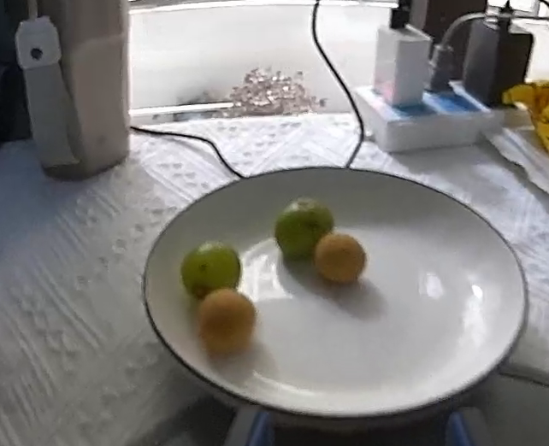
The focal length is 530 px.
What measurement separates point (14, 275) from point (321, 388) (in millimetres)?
191

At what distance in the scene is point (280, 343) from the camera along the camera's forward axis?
23.0 centimetres

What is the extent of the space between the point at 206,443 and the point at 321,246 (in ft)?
0.356

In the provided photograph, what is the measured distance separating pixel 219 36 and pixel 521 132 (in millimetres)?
1536

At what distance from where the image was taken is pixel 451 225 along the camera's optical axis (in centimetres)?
27.7

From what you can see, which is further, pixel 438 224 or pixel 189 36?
pixel 189 36

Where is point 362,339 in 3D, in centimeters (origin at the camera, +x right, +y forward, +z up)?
(3.9, 23.1, -5.3)

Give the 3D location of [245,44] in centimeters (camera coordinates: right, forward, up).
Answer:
(-11.3, 176.2, 62.7)

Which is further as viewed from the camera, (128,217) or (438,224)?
(128,217)

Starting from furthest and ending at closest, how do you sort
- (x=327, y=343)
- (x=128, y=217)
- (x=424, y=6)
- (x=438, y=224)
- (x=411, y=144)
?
(x=424, y=6), (x=411, y=144), (x=128, y=217), (x=438, y=224), (x=327, y=343)

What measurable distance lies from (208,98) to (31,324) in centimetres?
168.5

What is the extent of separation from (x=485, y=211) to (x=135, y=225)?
22.4 cm

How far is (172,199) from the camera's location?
33.9 centimetres

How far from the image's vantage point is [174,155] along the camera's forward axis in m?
0.385

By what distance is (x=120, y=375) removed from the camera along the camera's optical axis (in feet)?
0.739

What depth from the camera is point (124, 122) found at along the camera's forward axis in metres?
0.369

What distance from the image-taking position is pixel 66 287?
0.891ft

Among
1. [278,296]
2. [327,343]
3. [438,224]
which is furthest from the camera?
[438,224]

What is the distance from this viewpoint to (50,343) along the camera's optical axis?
0.240 metres

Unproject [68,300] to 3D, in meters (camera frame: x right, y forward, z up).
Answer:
(-0.111, 0.264, -0.038)

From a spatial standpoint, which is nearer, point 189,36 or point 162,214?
point 162,214

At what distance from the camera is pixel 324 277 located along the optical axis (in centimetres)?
25.5

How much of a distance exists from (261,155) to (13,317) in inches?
8.27
